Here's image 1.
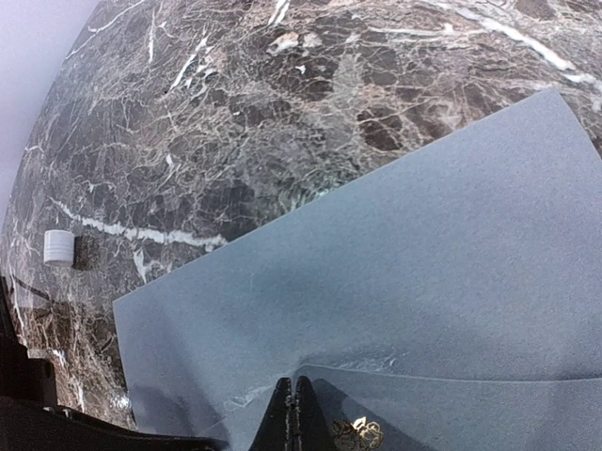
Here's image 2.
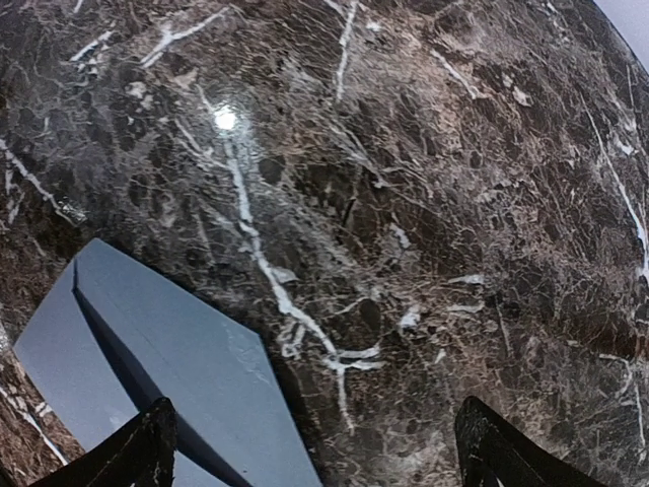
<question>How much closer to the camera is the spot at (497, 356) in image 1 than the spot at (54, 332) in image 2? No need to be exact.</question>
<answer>4 inches</answer>
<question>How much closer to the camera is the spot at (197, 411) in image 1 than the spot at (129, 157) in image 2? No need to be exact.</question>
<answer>3 inches</answer>
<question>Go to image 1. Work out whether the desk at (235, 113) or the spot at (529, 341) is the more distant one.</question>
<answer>The desk at (235, 113)</answer>
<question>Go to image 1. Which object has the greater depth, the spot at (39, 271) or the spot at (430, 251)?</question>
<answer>The spot at (39, 271)</answer>
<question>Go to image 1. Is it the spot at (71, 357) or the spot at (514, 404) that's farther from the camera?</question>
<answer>The spot at (71, 357)</answer>
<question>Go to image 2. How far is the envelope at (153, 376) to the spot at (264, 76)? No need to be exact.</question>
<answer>About 8 inches</answer>
